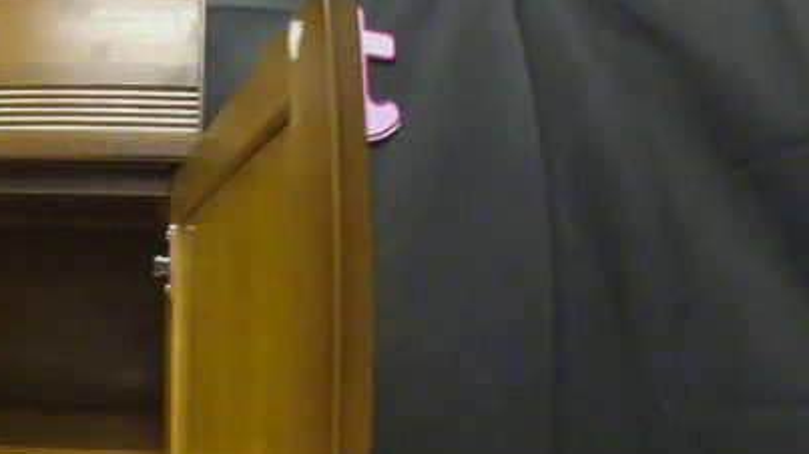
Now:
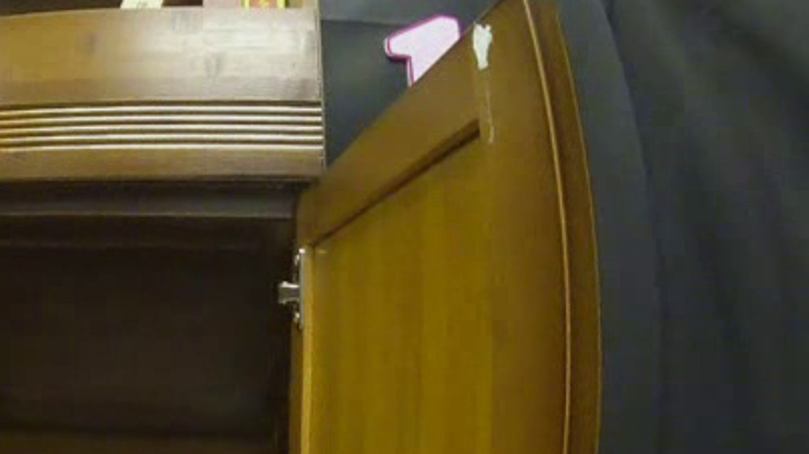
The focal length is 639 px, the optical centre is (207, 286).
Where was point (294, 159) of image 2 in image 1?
[171, 141]
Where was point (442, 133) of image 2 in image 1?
[264, 118]
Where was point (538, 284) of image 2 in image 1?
[322, 248]
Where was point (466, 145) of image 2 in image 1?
[282, 130]
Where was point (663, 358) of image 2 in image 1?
[554, 340]
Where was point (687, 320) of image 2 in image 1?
[579, 304]
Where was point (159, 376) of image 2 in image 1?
[54, 351]
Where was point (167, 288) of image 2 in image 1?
[62, 265]
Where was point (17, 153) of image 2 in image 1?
out of view
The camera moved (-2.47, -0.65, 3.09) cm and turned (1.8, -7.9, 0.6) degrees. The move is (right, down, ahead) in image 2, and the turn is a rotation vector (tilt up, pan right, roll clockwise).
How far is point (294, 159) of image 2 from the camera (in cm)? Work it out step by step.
Match in image 1: (171, 141)
Lens distortion: too large to triangulate
Depth by eye ≈ 41.4 cm
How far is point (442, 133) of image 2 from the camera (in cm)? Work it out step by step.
Match in image 1: (264, 118)
Lens distortion: too large to triangulate
Depth by eye ≈ 19.9 cm
